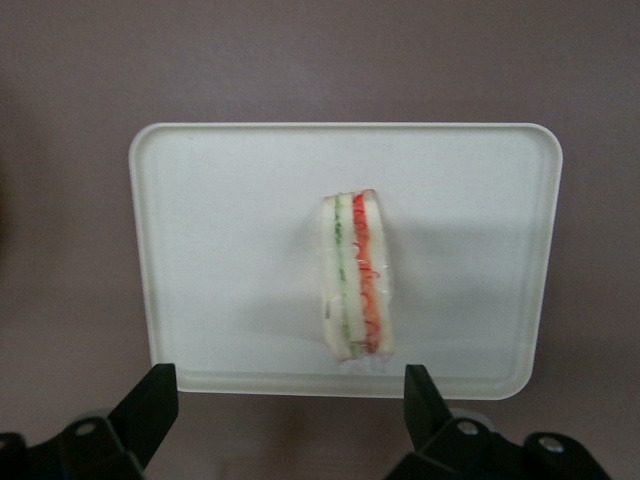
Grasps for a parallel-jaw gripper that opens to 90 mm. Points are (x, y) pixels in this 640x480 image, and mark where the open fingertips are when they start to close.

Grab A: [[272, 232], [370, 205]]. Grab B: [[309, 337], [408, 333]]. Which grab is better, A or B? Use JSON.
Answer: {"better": "B", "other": "slips"}

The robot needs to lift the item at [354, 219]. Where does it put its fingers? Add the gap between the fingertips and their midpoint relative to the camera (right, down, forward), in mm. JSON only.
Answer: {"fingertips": [[314, 319], [398, 299]], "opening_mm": 67, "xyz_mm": [26, 50, 302]}

